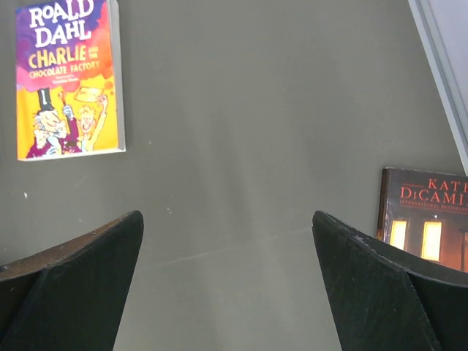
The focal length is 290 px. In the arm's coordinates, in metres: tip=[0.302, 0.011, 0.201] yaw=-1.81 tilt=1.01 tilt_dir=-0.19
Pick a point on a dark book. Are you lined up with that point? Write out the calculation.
Dark book: at (428, 227)
Going straight down, the gripper lands at: (240, 217)
Gap right in the image ≈ 0.203 m
Gap up in the image ≈ -0.010 m
Image right, in the arm's axes = (cos(yaw), sin(yaw)) = (cos(-1.81), sin(-1.81)) = (-0.237, -0.972)
Image up, in the arm's axes = (-sin(yaw), cos(yaw)) = (0.972, -0.237)
Move = gap right · image right + gap up · image up = 0.203 · (-0.237, -0.972) + (-0.010) · (0.972, -0.237) = (-0.058, -0.195) m
Goal = tip + move = (0.302, 0.011) + (-0.058, -0.195) = (0.244, -0.184) m
Distance to move = √((-0.058)² + (-0.195)²) = 0.203 m
Lined up (within 0.02 m)? 0.203 ≥ 0.02, so no
